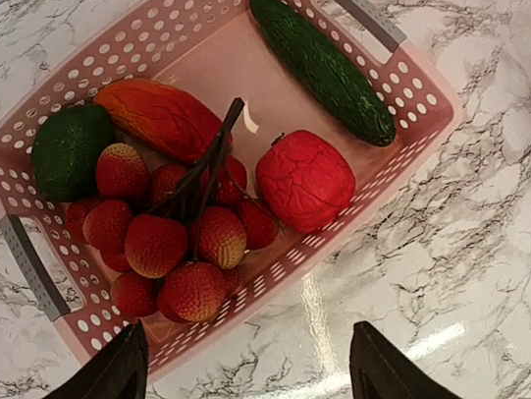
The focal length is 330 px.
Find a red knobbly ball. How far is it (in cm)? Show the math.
Position in the image: (261, 226)
Edge pixels: (249, 199), (265, 246)
Size in the image = sqrt((265 - 249)**2 + (246 - 199)**2) = 50 px
Real size ~ 3.5 cm
Distance = focal length * real size / size in the image = 330 * 3.5 / 50 = 23.1 cm
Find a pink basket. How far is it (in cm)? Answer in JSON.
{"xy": [191, 37], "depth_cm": 27.7}
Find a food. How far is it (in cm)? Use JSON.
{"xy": [307, 52], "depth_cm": 24.3}
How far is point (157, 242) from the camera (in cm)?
18.4
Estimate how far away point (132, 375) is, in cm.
7.9
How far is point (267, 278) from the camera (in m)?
0.206
